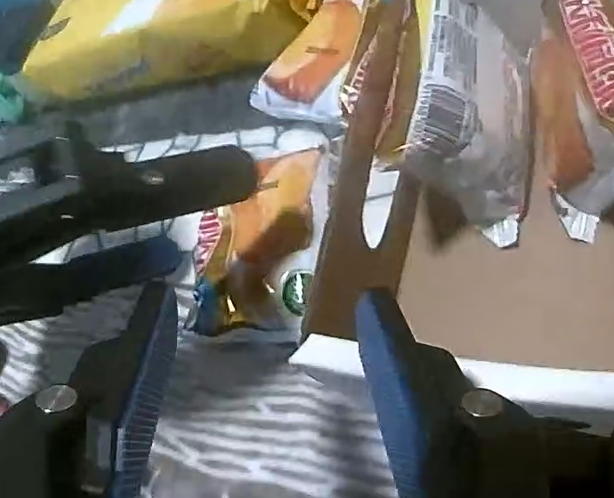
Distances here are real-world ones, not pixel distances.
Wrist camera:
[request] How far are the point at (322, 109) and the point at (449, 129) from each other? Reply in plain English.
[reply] Roughly 3.6 inches in a straight line.
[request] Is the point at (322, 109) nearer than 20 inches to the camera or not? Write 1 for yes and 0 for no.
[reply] 1
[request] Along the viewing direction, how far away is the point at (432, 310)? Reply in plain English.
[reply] Roughly 8.0 inches.
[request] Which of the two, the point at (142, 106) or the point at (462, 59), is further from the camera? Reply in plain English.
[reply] The point at (142, 106) is further.
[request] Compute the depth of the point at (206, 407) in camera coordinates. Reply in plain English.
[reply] 8.8 inches.
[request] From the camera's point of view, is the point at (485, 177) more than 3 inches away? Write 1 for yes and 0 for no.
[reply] 1
